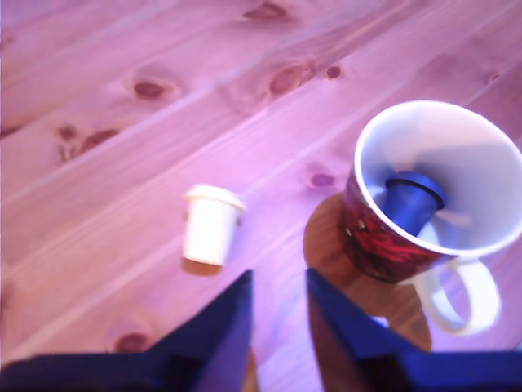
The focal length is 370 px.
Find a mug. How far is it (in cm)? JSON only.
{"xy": [441, 140], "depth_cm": 20.8}
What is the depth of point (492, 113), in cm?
29.1
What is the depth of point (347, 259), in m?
0.238
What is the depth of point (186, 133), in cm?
27.6
